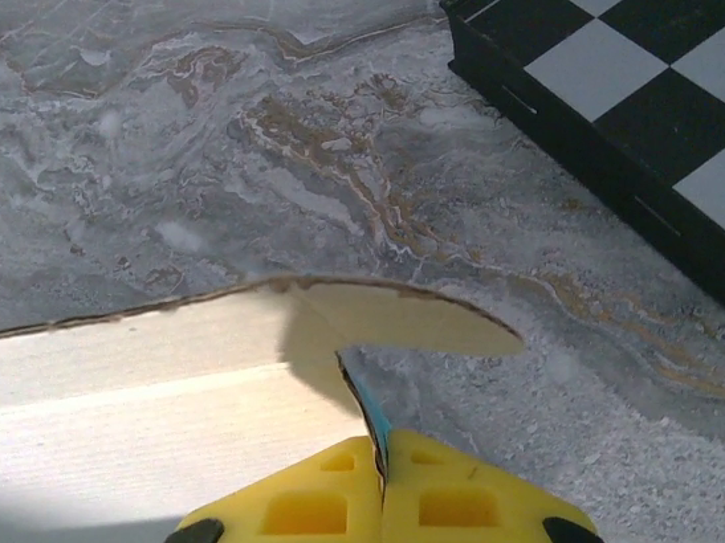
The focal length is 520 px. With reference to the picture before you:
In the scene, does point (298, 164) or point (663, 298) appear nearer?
point (663, 298)

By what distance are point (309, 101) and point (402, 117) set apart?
0.06m

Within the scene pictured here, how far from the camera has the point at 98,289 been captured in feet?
0.91

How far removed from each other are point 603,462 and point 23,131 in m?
0.39

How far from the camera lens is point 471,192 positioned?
0.24 m

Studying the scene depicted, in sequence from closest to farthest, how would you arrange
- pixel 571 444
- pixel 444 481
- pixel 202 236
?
1. pixel 444 481
2. pixel 571 444
3. pixel 202 236

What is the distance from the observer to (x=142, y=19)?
368 mm

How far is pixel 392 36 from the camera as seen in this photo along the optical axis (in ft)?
0.98

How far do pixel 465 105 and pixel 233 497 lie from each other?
0.24 meters

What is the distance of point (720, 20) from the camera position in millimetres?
201

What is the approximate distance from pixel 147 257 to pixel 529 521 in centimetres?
25.6

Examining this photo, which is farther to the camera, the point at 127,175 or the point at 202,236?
the point at 127,175

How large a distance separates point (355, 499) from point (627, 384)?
0.16 meters

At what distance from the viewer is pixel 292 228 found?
26.2 cm

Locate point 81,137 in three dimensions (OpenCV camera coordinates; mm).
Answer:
(-179, -86, 332)

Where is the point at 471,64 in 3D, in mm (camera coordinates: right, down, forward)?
(54, -103, 253)

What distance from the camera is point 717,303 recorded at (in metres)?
0.20

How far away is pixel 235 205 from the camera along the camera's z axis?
0.908ft

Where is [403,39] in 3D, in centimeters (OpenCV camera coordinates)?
(2.4, -13.4, 29.6)

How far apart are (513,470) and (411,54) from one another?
22.2 cm

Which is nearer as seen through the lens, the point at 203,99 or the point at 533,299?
the point at 533,299

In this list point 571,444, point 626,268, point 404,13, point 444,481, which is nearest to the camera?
point 444,481

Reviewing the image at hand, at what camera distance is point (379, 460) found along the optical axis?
8.1cm
